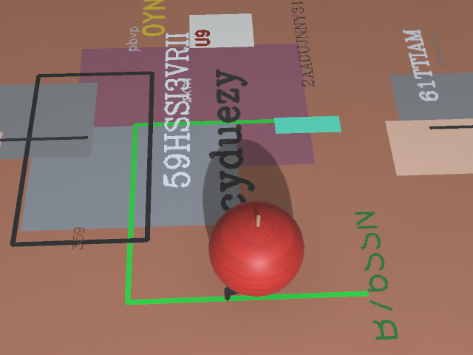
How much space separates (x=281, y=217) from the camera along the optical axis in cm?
45.8

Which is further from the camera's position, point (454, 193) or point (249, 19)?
point (249, 19)

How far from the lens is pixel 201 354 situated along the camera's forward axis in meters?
0.46

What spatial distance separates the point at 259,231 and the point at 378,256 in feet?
0.35

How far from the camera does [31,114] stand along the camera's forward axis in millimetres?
576

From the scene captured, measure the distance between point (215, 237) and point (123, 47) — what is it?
237 millimetres

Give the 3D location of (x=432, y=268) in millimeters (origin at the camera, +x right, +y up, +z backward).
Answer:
(137, -64, -500)

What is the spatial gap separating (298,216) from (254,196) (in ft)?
0.12

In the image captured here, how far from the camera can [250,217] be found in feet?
1.49

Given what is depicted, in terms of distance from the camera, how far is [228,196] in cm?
53.3

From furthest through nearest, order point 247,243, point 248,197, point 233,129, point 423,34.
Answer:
point 423,34, point 233,129, point 248,197, point 247,243

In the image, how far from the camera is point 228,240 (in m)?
0.45

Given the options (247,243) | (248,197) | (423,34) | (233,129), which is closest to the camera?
(247,243)

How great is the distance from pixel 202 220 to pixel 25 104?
0.604 ft

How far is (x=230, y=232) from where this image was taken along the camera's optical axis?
45.2 cm

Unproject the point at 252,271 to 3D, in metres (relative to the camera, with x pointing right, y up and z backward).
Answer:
(0.010, -0.059, -0.445)

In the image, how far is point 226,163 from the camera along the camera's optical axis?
550 millimetres

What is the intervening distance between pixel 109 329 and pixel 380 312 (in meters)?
0.18

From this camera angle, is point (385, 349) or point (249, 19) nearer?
point (385, 349)

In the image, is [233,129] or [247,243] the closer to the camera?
[247,243]

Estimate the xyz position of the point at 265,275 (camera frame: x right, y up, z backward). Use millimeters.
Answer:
(18, -61, -447)

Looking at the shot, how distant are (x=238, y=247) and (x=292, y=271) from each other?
0.04 meters

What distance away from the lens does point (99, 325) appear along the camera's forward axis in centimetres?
47.3
